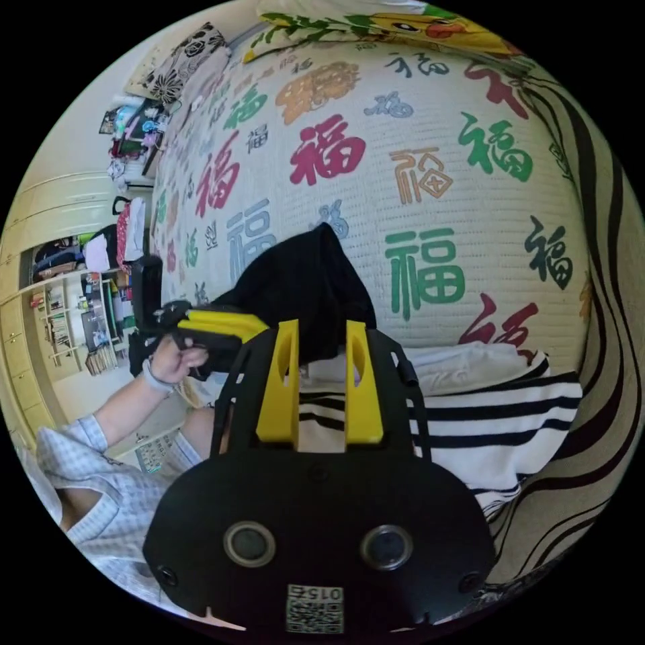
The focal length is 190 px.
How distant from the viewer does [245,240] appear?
0.912 ft

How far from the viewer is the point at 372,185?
0.571 ft

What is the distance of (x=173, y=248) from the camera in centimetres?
46.7

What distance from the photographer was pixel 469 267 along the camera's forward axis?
0.499ft

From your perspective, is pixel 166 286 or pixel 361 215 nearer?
pixel 361 215

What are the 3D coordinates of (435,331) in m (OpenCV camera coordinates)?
(0.119, 0.005, 0.185)

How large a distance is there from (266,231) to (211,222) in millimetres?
181

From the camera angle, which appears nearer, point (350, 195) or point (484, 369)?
point (484, 369)

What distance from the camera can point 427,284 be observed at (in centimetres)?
17.7

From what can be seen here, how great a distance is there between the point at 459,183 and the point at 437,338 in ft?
0.560

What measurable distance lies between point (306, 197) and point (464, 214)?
7.44 inches

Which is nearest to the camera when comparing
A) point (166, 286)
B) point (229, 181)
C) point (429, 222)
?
point (429, 222)

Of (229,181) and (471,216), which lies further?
(229,181)

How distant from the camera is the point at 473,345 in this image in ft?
0.440

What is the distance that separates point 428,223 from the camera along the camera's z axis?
6.33 inches

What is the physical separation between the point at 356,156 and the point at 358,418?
26.0 centimetres

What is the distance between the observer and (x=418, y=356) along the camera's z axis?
0.492 feet

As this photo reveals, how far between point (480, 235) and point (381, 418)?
0.198m

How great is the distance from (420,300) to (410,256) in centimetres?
4.8

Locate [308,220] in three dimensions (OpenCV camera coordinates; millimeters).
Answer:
(-21, -136, 218)

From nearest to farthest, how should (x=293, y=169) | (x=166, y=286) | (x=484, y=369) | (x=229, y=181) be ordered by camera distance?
(x=484, y=369) < (x=293, y=169) < (x=229, y=181) < (x=166, y=286)

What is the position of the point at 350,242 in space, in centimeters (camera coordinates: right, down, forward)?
(2.9, -9.6, 20.2)

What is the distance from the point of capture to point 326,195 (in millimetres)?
200
